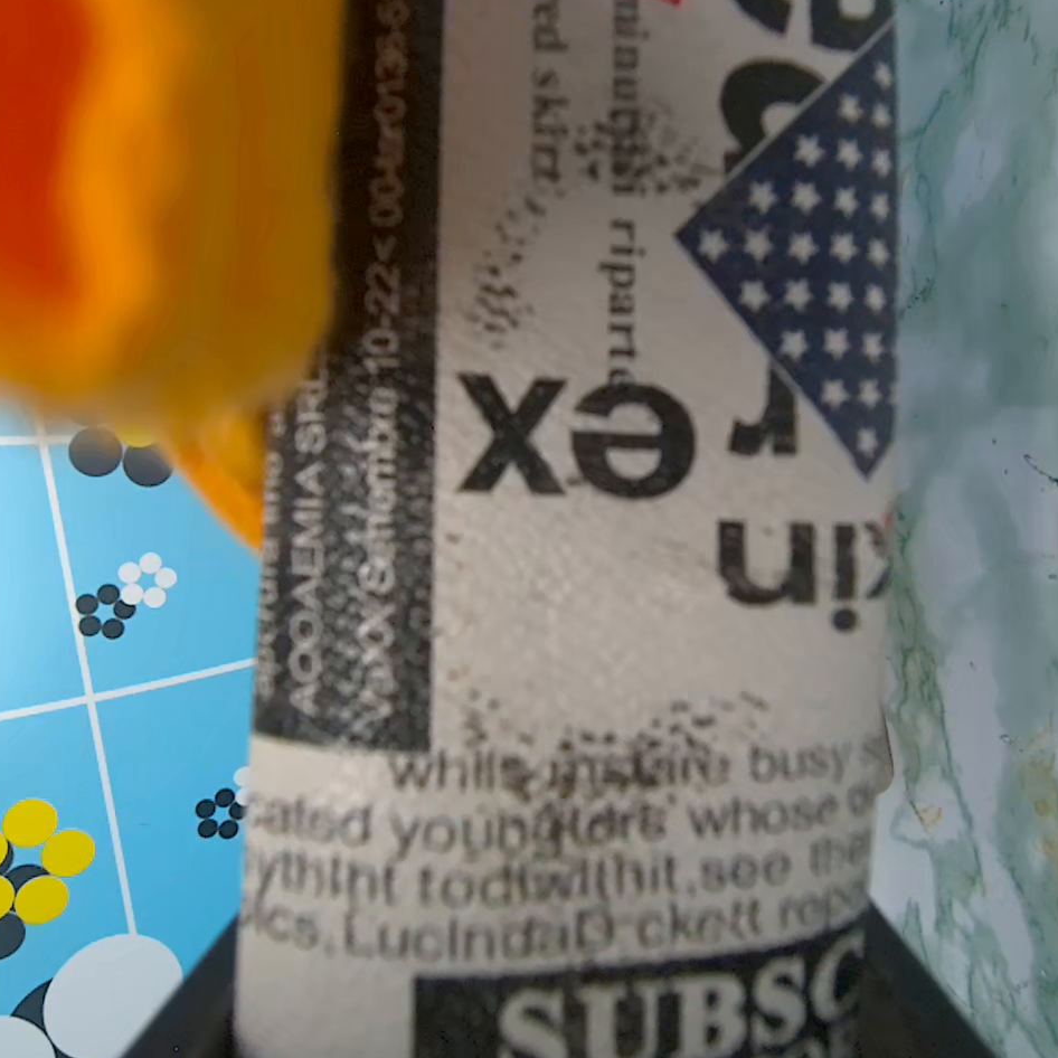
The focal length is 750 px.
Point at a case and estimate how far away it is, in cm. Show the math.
Position in the image: (574, 528)
Edges: (268, 498), (889, 508)
Apparent size = sqrt((889 - 268)^2 + (508 - 498)^2) = 621 px
True size: about 5.5 cm
Distance from the camera = focal length * true size / apparent size = 750 * 5.5 / 621 = 6.6 cm
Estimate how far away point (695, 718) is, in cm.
6.3
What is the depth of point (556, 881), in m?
0.06
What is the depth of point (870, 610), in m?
0.07
